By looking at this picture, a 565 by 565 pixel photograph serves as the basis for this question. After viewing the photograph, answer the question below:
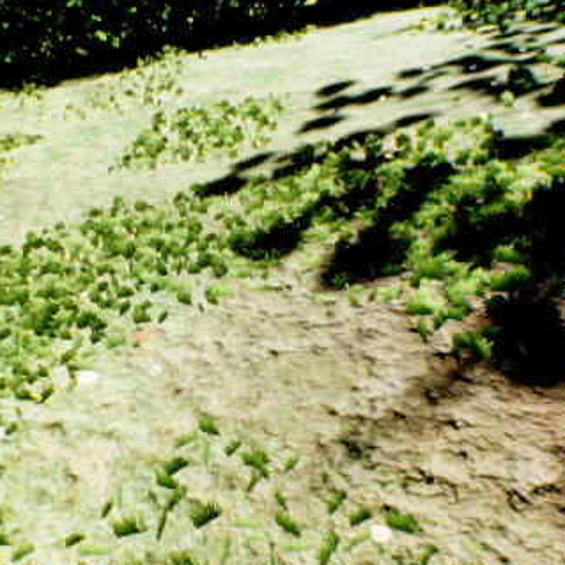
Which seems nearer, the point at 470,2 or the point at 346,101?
the point at 346,101

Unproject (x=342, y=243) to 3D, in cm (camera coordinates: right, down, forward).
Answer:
(31, -20, 324)

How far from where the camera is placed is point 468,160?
12.9 ft

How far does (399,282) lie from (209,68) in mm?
6185

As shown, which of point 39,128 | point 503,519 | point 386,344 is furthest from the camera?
point 39,128

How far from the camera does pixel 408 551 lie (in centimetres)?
164

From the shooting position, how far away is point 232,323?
2.77 metres

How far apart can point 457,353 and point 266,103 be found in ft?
14.6

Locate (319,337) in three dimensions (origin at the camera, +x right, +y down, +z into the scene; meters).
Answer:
(0.15, 0.25, 2.60)

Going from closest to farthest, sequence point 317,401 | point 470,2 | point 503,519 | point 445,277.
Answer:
1. point 503,519
2. point 317,401
3. point 445,277
4. point 470,2

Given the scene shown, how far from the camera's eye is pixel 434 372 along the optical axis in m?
2.32

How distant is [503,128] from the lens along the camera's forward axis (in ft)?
14.0

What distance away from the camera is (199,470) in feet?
6.41

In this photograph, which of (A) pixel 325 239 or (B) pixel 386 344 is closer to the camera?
(B) pixel 386 344

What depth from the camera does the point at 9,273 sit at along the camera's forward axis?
357 cm

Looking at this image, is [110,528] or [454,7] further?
[454,7]

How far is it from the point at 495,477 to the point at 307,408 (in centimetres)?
67

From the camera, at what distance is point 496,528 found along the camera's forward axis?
1.71 metres

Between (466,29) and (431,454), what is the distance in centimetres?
667

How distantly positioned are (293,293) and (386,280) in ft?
1.51

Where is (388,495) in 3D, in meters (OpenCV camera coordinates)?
(0.32, 0.68, 1.82)

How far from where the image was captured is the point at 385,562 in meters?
1.61

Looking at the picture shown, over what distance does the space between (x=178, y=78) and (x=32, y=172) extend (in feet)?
10.0
